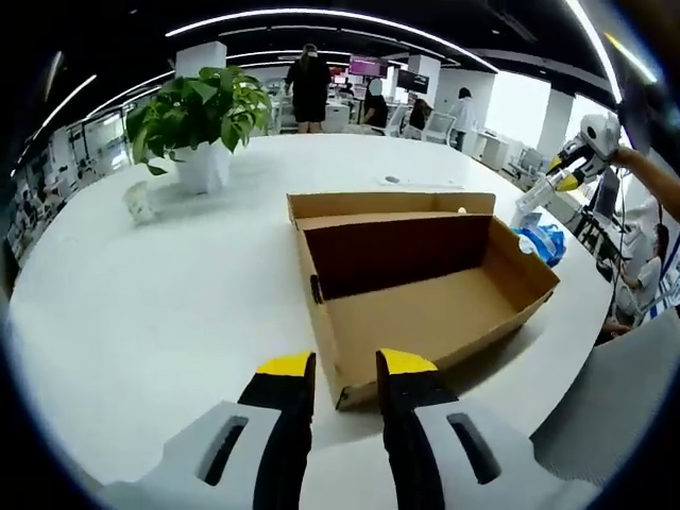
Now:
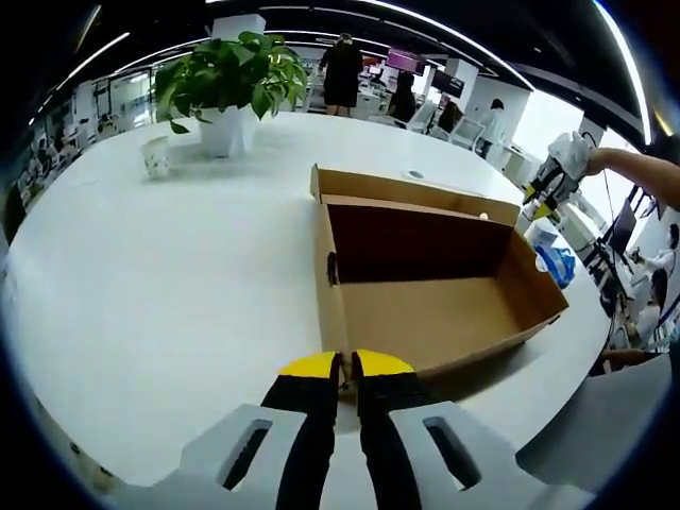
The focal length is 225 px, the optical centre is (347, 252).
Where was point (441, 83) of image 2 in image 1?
[406, 82]
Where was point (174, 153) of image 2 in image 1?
[156, 196]
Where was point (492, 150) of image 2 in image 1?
[466, 139]
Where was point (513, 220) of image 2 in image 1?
[491, 209]
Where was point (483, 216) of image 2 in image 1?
[461, 210]
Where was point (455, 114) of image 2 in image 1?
[424, 110]
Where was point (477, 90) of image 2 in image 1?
[443, 83]
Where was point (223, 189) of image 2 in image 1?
[207, 225]
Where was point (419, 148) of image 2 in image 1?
[393, 152]
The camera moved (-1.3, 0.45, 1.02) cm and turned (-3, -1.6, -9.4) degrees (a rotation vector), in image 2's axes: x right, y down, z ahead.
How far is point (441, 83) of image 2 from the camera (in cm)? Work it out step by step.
Match in image 1: (406, 82)
Lens distortion: too large to triangulate
Depth ≈ 269.3 cm
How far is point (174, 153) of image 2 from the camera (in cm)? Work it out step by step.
Match in image 1: (156, 196)
Lens distortion: too large to triangulate
Depth ≈ 43.5 cm
